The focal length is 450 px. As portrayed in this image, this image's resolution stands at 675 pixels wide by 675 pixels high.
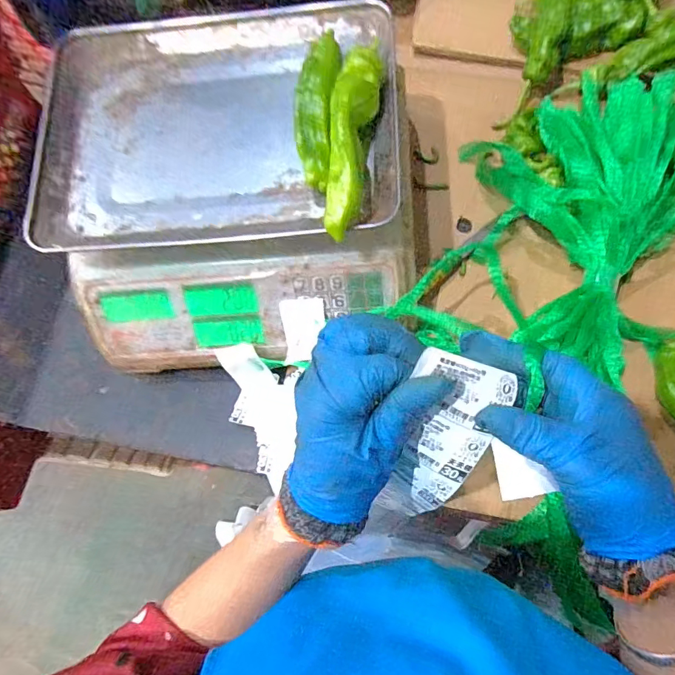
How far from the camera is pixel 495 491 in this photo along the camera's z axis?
0.407 m

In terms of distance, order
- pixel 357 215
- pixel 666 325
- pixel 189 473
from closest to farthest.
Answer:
1. pixel 357 215
2. pixel 666 325
3. pixel 189 473

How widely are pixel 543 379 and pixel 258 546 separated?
0.205m

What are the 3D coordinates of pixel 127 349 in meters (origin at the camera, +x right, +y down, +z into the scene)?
(-0.209, 0.019, 0.492)

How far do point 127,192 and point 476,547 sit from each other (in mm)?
507

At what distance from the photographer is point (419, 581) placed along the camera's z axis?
0.941ft

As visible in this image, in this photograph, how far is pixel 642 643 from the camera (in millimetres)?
220

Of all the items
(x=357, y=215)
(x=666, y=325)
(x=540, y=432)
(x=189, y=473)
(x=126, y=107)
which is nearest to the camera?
(x=540, y=432)

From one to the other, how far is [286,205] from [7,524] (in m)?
1.493

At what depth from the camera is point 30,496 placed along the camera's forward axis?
4.530 feet

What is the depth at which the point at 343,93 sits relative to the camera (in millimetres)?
396

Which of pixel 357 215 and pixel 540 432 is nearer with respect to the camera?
pixel 540 432

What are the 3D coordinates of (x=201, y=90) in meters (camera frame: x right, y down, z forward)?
(-0.124, -0.232, 0.493)

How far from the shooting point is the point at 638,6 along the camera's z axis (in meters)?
0.524

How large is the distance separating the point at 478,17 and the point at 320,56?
28.7cm

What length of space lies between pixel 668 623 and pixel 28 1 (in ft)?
3.309

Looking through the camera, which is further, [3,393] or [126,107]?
[3,393]

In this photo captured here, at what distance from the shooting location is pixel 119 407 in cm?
51.8

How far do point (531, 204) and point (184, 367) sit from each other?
1.305 ft

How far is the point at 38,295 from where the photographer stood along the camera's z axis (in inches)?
22.72

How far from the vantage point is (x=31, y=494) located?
138.0cm

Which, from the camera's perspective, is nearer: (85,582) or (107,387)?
(107,387)

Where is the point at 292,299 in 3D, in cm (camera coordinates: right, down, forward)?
(-3.9, -3.2, 44.9)
